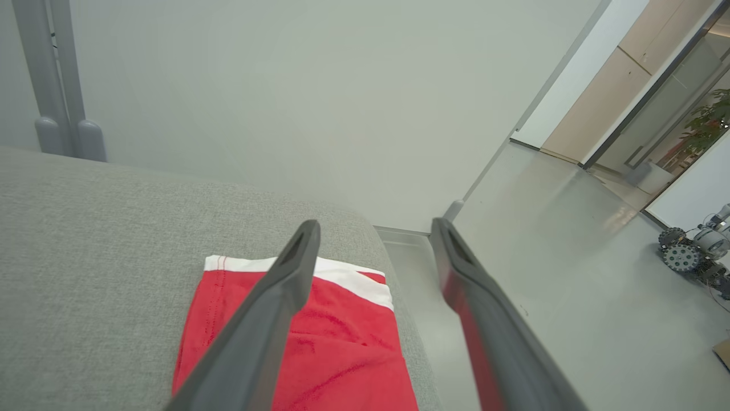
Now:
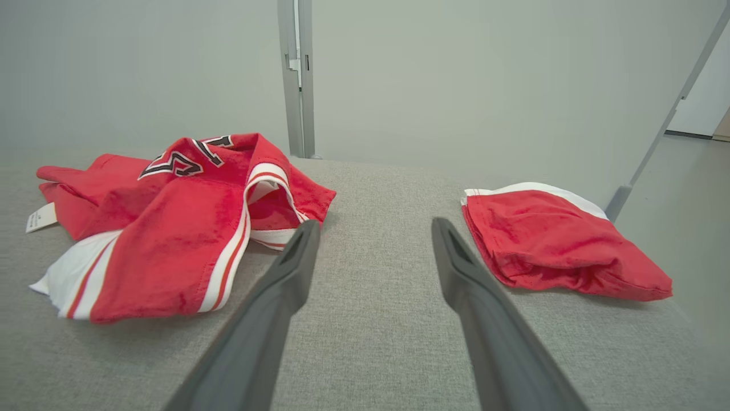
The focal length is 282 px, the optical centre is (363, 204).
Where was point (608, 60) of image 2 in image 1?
[458, 76]
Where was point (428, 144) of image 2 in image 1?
[259, 130]
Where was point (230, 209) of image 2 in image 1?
out of view
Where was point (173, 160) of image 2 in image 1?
out of view
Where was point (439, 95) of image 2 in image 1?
[272, 72]
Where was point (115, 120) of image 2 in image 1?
out of view
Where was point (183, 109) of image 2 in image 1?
out of view
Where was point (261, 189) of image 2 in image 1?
out of view
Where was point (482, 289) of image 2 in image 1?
on the gripper
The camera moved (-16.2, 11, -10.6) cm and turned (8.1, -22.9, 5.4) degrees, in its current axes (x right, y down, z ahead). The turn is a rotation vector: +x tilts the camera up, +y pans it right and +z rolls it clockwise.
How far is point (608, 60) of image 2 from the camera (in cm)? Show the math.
Match in image 1: (458, 76)
Lens distortion: too large to triangulate
Estimated depth ≈ 66.5 cm
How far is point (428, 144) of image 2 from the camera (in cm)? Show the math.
Match in image 1: (259, 130)
Lens distortion: small
With the camera's turn undone = (259, 130) rotated by (-8.1, 22.9, -5.4) degrees = (373, 179)
Shift in x = 373 − 428 = -55 px
Pixels from centre = 373 − 363 = 10 px
Depth = (focal length × move right − pixels from centre × move ahead) ÷ shift = (282 × (-16.2) − 10 × (-10.6)) ÷ (-55) = (-4568.4 − (-106)) ÷ (-55) = -4462.4 ÷ (-55) = 81.1 cm
